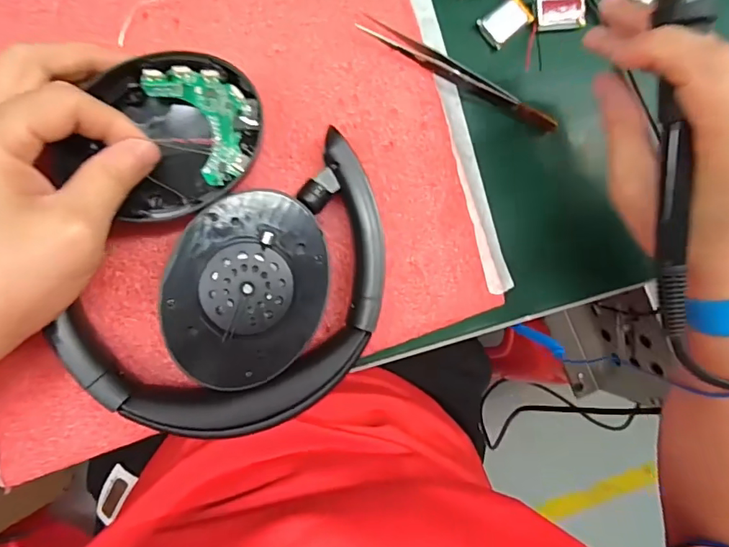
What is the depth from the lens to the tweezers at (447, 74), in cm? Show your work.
Opposite edges: (365, 22), (556, 130)
Real size across the line of sight ≈ 12.0 cm
Size in pixels = √((556 - 365)² + (130 - 22)²) = 219 px
Focal length ≈ 490 px
Depth = focal length × real size / size in pixels = 490 × 12.0 / 219 = 26.8 cm
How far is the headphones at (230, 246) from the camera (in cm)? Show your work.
Opposite edges: (210, 55), (210, 439)
Real size across the line of sight ≈ 18.3 cm
Size in pixels = 439 - 55 = 384 px
Depth = focal length × real size / size in pixels = 490 × 18.3 / 384 = 23.4 cm
